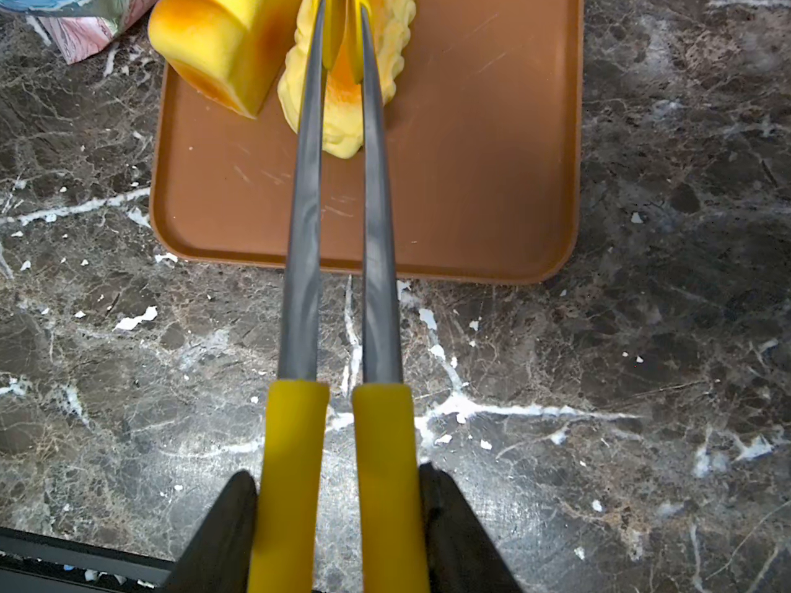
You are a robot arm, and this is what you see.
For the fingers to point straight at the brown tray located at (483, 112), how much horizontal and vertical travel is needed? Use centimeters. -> right by 9.3 centimeters, then up by 4.1 centimeters
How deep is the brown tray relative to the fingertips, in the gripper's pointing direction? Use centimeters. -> around 21.5 centimeters
